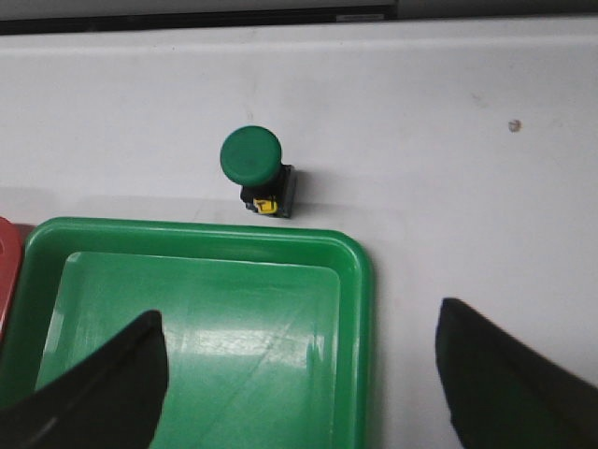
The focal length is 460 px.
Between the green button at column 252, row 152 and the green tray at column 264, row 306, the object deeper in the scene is the green tray.
